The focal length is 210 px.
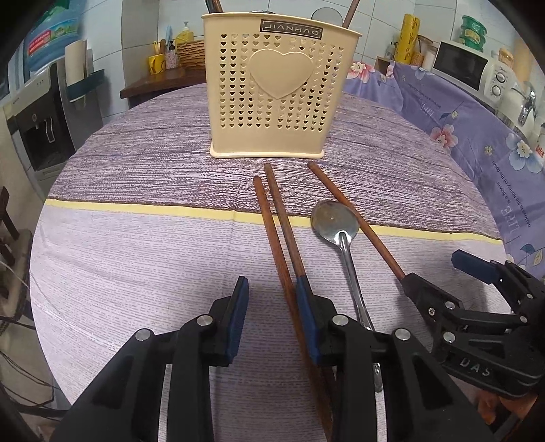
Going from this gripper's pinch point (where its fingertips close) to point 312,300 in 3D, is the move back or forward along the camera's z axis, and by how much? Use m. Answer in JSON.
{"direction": "back", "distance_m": 0.039}

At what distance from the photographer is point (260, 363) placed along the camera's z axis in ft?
0.326

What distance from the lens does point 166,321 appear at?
4.20 inches

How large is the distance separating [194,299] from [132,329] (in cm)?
4.9

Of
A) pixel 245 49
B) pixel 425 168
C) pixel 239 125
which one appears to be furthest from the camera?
pixel 425 168

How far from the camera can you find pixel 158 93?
1.952ft

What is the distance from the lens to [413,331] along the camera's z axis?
11.4cm

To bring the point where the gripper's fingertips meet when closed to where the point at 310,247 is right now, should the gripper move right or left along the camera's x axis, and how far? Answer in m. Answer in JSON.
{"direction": "right", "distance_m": 0.028}

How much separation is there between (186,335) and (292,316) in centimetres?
7.0

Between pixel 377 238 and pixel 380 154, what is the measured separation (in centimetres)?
17.3

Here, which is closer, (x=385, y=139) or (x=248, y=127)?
(x=248, y=127)

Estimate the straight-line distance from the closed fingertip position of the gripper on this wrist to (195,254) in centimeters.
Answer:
5.7

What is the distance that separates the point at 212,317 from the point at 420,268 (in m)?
0.171

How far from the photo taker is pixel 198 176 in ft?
0.620

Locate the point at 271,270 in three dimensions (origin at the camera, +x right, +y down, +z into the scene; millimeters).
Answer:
(-1, 28, 138)

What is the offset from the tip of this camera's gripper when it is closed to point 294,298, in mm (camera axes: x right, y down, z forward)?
(14, 9, -5)

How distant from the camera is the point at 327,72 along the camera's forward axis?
14.9 centimetres

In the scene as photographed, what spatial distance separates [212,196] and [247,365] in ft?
0.446

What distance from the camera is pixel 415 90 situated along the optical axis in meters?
0.647

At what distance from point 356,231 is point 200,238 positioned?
11.5 cm

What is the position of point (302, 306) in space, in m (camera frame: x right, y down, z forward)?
(0.014, 0.037, 0.093)

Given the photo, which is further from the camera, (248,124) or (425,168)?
(425,168)

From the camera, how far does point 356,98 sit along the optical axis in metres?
0.471

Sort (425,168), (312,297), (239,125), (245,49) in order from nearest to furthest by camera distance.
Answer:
1. (312,297)
2. (245,49)
3. (239,125)
4. (425,168)

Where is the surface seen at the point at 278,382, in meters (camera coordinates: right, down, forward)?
(0.003, 0.086, 0.093)

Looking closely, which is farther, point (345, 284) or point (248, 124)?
point (248, 124)

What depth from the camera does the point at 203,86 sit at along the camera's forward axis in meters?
0.419
